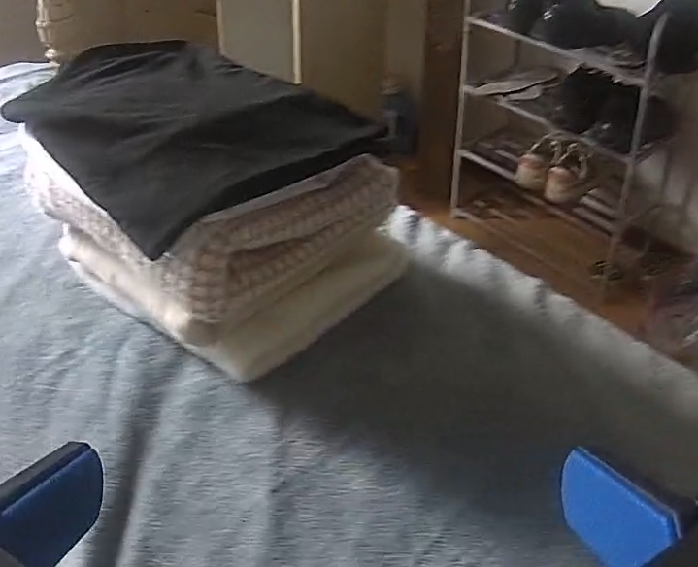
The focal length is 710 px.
(1) Using depth, how far is the point at <568, 19> from the point at <388, 364>? Tell me briefly.
Solution: About 99.7 centimeters, straight-line.
(2) Using depth, how far is the point at <32, 70> from the point at <349, 117>? Tell me briefly.
Solution: About 92.3 centimeters, straight-line.
(3) Using depth, how far is the point at <364, 359> from the point at <280, 435>? Tell me briefly.
Solution: About 11.3 centimeters, straight-line.
(4) Which of the point at <32, 70> and the point at <388, 364> is the camera farther from? Tell me briefly.
Solution: I think the point at <32, 70>.
(5) What's the distance from my viewpoint to the point at <280, 435>? Tell me briefly.
Solution: The point at <280, 435> sits about 56.2 centimeters away.
(6) Give the depth of the point at <349, 117> relative to the camera. Tell me briefly.
Solution: About 59.0 centimeters.
(7) Need depth of the point at <630, 439> from the camera. Tell me briefly.
Solution: Around 56.6 centimeters.
